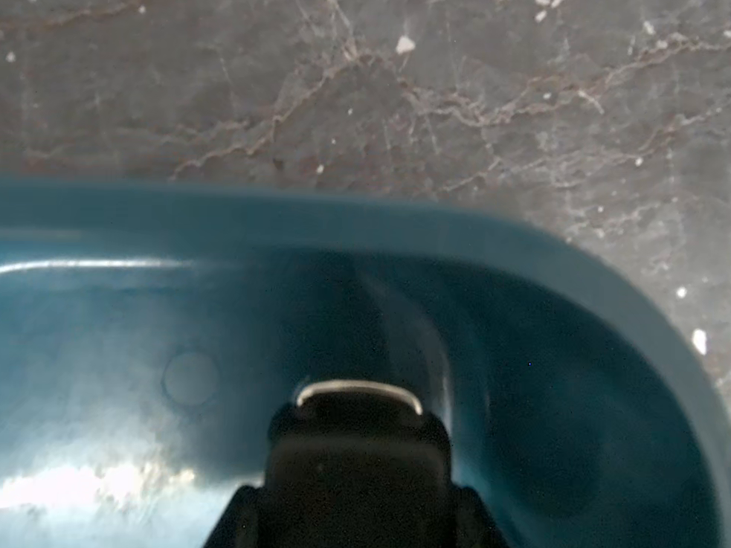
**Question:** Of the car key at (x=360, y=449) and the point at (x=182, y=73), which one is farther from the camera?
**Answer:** The point at (x=182, y=73)

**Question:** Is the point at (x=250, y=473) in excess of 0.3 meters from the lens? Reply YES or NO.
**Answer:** NO

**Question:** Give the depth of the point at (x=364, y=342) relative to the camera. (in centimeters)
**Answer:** 12.1 centimeters

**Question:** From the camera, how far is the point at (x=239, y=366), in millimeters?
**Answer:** 117 millimeters

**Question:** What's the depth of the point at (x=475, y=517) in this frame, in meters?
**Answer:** 0.086 meters

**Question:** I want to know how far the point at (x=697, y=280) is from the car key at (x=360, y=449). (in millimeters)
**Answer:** 110 millimeters

